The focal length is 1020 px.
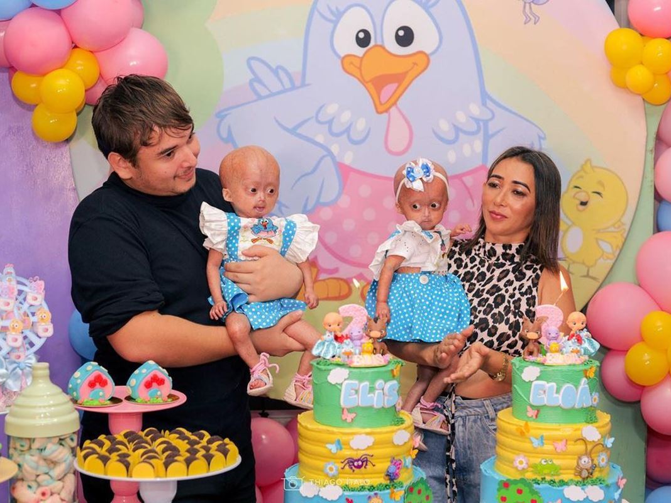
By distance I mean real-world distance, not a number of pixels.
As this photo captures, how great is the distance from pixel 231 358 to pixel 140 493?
76cm

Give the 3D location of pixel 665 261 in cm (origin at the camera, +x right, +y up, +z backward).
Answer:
(128, -4, -395)

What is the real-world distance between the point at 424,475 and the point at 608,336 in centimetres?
124

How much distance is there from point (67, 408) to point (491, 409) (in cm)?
151

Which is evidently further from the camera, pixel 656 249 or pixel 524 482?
pixel 656 249

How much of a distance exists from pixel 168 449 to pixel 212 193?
113 centimetres

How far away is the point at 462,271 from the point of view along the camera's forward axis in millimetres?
3758

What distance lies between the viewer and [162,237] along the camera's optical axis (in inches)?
128

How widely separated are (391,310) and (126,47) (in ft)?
4.64

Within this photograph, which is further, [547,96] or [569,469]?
[547,96]

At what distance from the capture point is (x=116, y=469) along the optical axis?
2.62 meters

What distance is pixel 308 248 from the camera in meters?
3.64

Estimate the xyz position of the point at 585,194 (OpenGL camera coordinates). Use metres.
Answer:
(1.04, 0.24, -4.23)

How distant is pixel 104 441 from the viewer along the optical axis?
276 cm

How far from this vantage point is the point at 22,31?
3.70m

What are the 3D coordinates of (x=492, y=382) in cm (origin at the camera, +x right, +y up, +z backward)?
(56, -46, -360)

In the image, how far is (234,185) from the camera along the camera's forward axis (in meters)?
3.57

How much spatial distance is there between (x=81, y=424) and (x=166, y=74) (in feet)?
4.93

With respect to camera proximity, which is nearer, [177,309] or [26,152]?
[177,309]

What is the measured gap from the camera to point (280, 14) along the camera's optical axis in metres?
4.17

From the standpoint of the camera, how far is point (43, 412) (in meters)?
2.68
